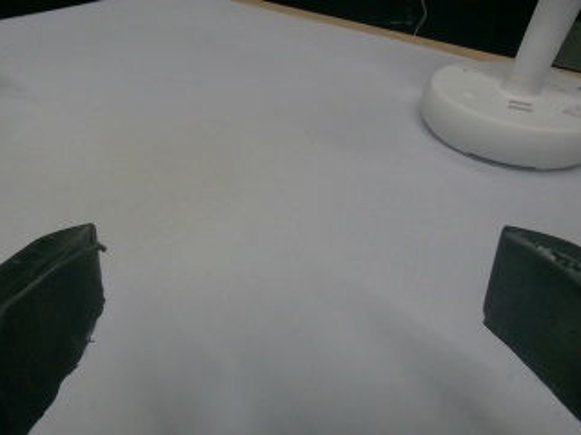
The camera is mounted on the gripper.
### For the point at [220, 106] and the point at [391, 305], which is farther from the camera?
the point at [220, 106]

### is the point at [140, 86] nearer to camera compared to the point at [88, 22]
yes

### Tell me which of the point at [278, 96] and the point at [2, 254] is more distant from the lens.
the point at [278, 96]

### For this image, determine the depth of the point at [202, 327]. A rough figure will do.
about 16 centimetres

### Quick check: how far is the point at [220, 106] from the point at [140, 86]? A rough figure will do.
about 8 centimetres

